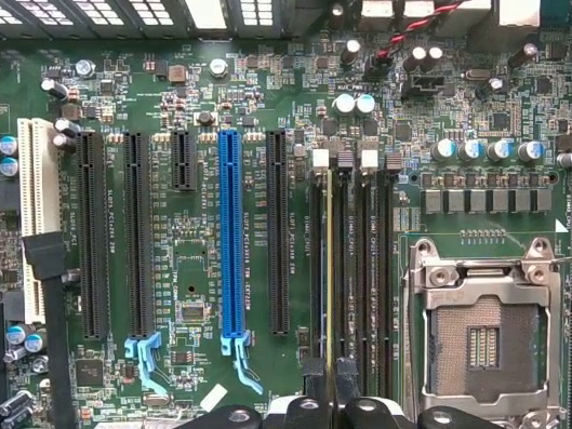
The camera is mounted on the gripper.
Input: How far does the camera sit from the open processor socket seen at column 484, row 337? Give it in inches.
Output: 7.7
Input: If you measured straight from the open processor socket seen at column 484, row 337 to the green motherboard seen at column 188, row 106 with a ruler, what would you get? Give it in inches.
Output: 6.8
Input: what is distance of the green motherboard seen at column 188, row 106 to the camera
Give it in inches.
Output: 7.6
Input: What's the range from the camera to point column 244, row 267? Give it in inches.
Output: 7.7
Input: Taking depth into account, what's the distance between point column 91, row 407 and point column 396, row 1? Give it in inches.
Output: 8.9
